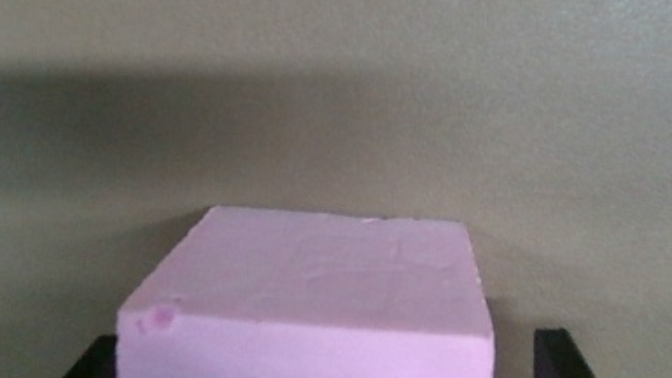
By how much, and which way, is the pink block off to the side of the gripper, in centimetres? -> 0.2 cm left.
